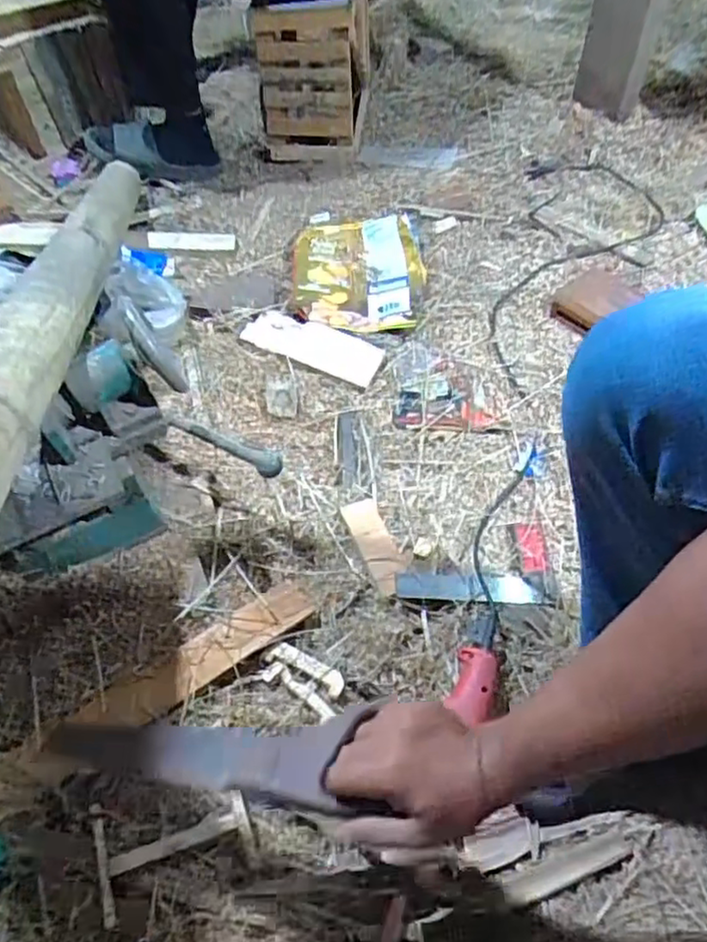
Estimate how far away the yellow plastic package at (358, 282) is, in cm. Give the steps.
Edge pixels: (290, 274), (427, 274)
Physical size: about 24.3 cm
Apparent size = 427 - 290 = 137 px
Focal length: about 670 px
Depth = focal length * physical size / apparent size = 670 * 24.3 / 137 = 118.8 cm
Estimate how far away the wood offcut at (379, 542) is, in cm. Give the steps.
Edge pixels: (349, 504), (395, 594)
Physical size: about 13.0 cm
Apparent size = sqrt((395 - 349)^2 + (594 - 504)^2) = 101 px
Depth = focal length * physical size / apparent size = 670 * 13.0 / 101 = 86.2 cm
